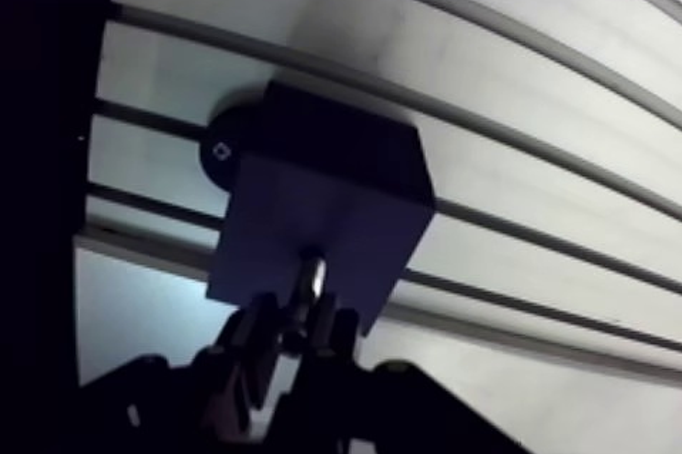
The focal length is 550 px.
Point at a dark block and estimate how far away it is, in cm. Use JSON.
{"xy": [332, 192], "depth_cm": 19.6}
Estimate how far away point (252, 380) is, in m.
0.142
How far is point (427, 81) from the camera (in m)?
0.241
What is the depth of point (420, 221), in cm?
20.6
